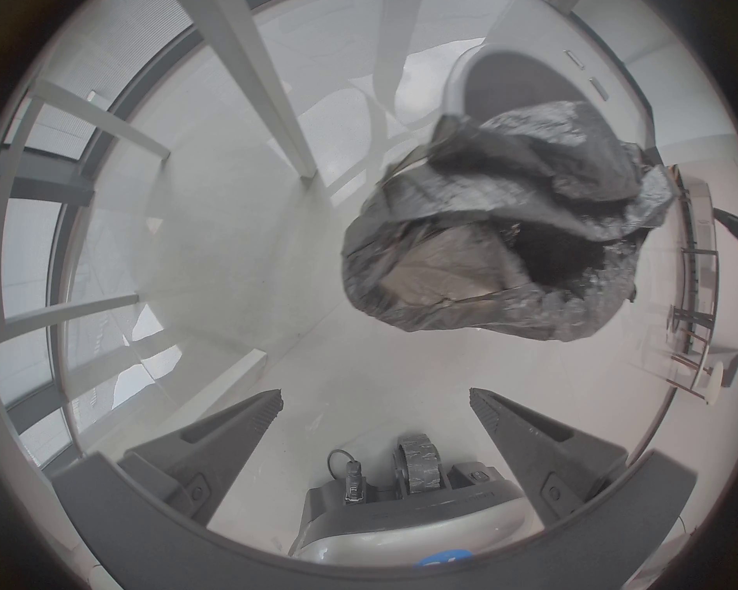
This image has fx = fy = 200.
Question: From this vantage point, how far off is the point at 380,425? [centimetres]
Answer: 37

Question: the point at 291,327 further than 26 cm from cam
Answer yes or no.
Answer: Yes

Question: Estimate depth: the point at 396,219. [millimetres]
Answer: 82

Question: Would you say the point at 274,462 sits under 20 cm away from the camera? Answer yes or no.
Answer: No

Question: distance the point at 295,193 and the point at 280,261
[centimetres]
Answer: 12

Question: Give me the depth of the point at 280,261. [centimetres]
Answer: 32

